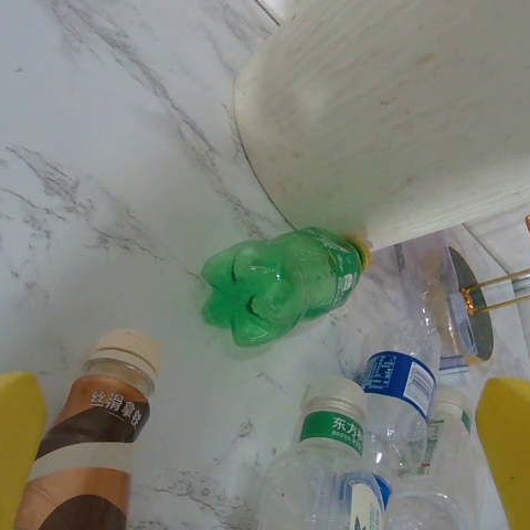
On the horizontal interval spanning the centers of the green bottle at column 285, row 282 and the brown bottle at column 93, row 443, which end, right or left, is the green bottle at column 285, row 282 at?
right
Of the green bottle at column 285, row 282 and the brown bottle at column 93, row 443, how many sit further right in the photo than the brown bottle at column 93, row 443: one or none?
one
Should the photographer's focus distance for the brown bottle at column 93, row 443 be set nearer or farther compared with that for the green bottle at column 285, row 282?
nearer
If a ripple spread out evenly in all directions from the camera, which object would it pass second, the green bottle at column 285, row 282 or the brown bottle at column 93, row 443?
the green bottle
